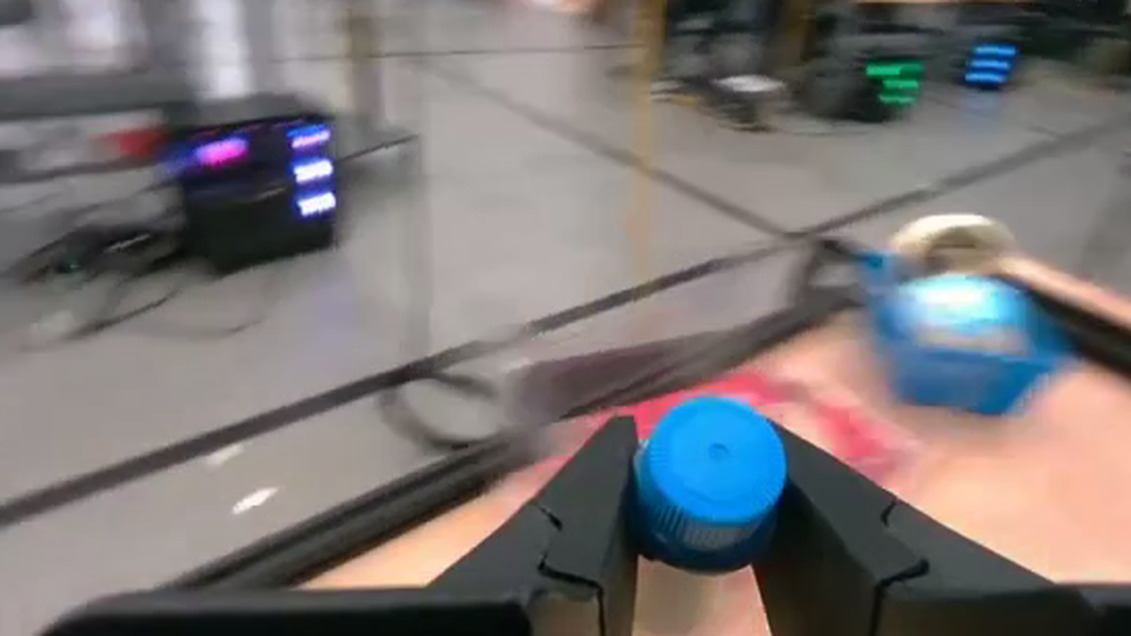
Question: The blue cap at column 711, row 460 width (metres)? A rough figure will do. Digits only.
Answer: 0.02

Question: How far does the blue cap at column 711, row 460 lie from the point of view of this shot (metres)? A rough figure will do. Digits only.
Answer: 0.08

Question: how far the blue cap at column 711, row 460 from the blue basket at column 941, row 376
(in metres) A rough figure will do. Digits only.
Answer: 0.45

